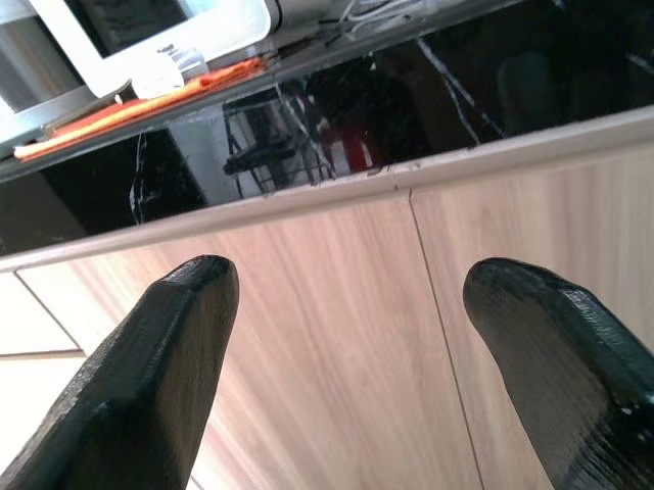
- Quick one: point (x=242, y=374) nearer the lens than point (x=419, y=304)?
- No
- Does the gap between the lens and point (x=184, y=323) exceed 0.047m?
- Yes
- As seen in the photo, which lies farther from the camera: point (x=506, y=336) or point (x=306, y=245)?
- Point (x=306, y=245)
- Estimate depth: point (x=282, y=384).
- 0.527m
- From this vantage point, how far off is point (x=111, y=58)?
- 0.522m
